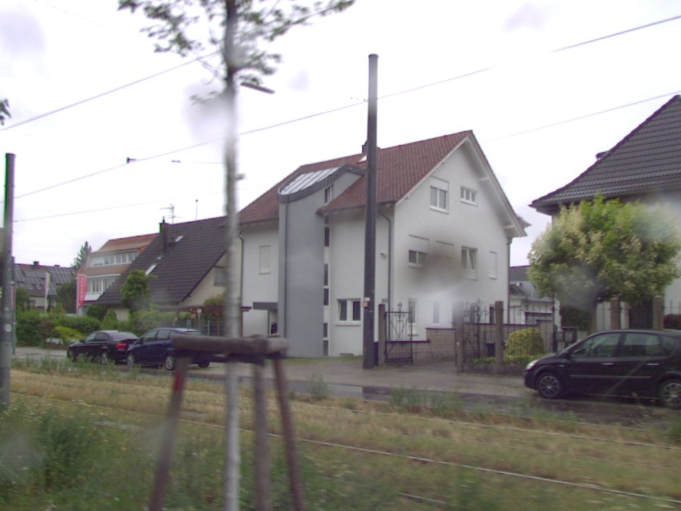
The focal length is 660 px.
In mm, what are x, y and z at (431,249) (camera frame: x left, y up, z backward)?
(-4441, 245, -32429)

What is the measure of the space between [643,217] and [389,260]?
1210 cm

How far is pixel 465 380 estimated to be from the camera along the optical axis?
64.5 ft

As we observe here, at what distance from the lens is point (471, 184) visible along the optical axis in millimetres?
35854

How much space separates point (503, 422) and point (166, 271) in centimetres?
3609

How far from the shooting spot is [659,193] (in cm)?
2523

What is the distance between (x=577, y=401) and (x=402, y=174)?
1887 cm

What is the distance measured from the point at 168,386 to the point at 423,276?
17638 millimetres

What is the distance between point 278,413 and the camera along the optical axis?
11.5 metres

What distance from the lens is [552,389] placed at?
15269 millimetres

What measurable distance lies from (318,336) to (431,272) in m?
6.29

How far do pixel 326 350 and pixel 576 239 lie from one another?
47.4 feet

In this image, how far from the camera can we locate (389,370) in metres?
23.5

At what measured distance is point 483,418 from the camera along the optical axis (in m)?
11.0

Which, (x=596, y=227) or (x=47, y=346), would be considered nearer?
(x=596, y=227)

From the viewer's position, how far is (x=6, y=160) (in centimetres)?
917

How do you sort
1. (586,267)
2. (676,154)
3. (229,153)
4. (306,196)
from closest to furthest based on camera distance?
(229,153) < (586,267) < (676,154) < (306,196)

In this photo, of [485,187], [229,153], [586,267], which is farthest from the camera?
[485,187]

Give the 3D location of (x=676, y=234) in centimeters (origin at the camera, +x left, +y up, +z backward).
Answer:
(-1044, 60, -2085)

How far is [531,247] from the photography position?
22968mm

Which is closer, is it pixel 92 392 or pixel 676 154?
pixel 92 392

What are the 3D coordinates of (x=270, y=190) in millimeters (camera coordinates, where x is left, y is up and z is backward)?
(4171, 3721, -39882)

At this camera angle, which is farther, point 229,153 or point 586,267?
point 586,267
